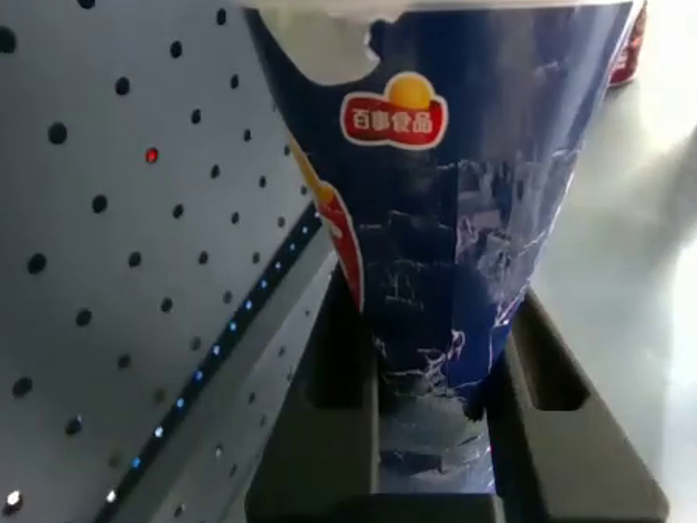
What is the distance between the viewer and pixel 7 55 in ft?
0.45

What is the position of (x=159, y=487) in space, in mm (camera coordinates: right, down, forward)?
(-69, 84, 191)

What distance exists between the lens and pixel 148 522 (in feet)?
0.60

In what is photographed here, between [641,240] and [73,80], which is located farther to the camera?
[641,240]

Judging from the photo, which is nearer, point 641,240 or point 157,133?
point 157,133

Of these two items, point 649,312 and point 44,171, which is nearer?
point 44,171

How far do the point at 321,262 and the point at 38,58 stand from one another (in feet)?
0.52

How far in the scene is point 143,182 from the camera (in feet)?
0.59

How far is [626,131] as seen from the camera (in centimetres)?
41.5

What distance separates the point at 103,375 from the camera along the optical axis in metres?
0.17

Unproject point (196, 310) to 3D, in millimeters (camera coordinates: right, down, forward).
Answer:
(-61, 20, 212)

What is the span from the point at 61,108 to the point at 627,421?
0.877 feet

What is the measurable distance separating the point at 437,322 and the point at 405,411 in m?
0.02

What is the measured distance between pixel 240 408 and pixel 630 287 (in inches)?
9.34

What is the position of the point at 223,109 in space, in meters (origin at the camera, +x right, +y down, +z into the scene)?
(-0.049, -0.060, 0.209)

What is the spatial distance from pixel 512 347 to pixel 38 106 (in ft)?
0.46

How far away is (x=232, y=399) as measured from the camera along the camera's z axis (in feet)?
0.70

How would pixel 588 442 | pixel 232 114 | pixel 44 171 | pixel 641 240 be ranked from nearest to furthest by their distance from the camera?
pixel 588 442, pixel 44 171, pixel 232 114, pixel 641 240

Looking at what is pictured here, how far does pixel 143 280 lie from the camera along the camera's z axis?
18.5 cm

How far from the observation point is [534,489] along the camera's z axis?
6.4 cm

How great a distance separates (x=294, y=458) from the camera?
0.07 m

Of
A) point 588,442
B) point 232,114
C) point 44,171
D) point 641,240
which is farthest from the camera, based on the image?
point 641,240
